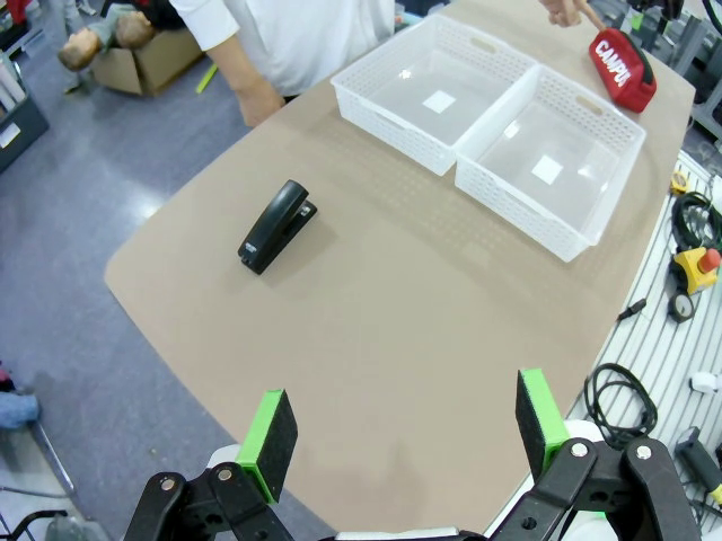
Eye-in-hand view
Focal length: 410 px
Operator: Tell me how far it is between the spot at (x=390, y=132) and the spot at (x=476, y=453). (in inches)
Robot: Best guess: 17.2 in.
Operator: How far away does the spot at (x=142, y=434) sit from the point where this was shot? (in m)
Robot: It's roughly 1.252 m from the lens.
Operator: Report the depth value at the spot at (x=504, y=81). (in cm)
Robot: 64.7 cm.
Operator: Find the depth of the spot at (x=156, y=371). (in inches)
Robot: 53.3 in from the camera.
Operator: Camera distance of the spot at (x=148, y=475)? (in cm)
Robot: That's 119.0 cm.
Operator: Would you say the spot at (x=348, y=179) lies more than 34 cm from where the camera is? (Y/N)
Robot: Y
